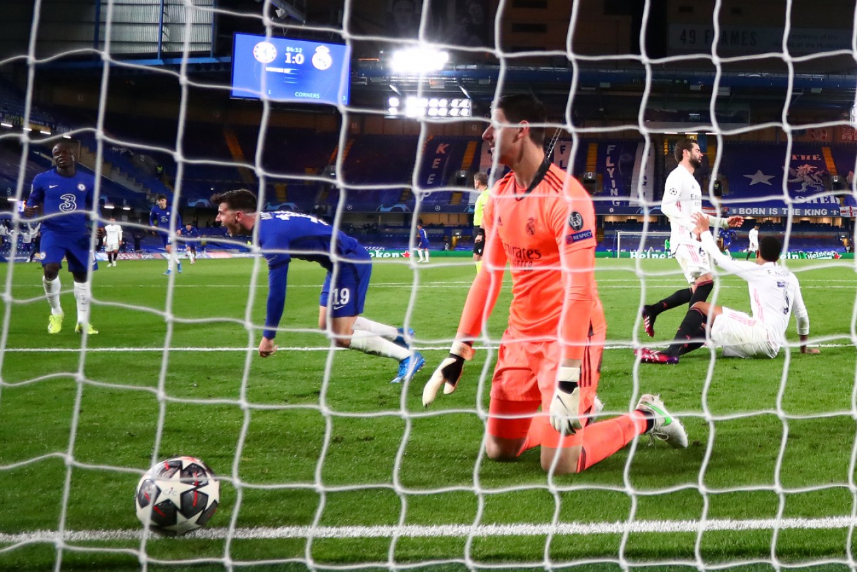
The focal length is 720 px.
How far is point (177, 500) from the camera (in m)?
2.533
